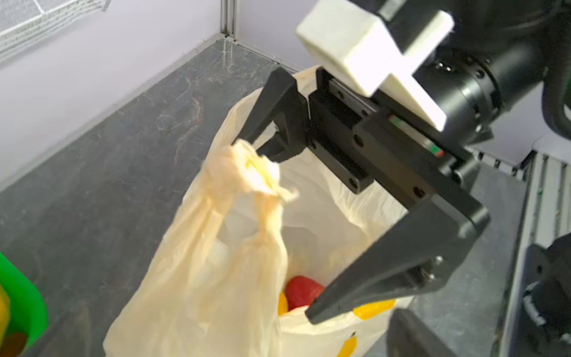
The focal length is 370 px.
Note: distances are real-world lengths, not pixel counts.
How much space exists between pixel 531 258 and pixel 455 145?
54.1 cm

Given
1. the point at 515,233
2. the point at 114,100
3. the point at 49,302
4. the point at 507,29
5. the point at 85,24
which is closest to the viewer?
the point at 507,29

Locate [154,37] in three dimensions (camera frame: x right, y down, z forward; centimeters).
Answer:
(-28.7, -28.8, 73.7)

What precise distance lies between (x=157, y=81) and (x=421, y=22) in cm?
72.1

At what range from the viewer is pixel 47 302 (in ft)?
1.561

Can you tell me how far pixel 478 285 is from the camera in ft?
1.969

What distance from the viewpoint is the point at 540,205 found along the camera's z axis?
2.333 feet

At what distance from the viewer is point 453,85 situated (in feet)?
0.707

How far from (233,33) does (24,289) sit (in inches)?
30.10

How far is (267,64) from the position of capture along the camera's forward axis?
2.809 ft

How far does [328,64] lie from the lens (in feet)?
0.494

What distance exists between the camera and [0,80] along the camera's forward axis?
19.44 inches

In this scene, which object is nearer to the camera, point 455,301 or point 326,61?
point 326,61

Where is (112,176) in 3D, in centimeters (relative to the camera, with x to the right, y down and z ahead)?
(-30.2, -0.3, 60.4)

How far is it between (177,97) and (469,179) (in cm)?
66.0

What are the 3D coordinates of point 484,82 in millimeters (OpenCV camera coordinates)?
(109, -52, 220)

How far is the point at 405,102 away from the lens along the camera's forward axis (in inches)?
7.28

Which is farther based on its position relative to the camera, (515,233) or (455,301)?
(515,233)

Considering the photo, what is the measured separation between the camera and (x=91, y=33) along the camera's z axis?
0.594 meters

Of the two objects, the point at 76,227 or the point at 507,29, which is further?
the point at 76,227

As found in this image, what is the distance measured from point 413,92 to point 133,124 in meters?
0.630

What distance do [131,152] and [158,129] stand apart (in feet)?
0.237

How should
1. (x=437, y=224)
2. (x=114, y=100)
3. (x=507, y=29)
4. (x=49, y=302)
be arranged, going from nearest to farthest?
1. (x=437, y=224)
2. (x=507, y=29)
3. (x=49, y=302)
4. (x=114, y=100)
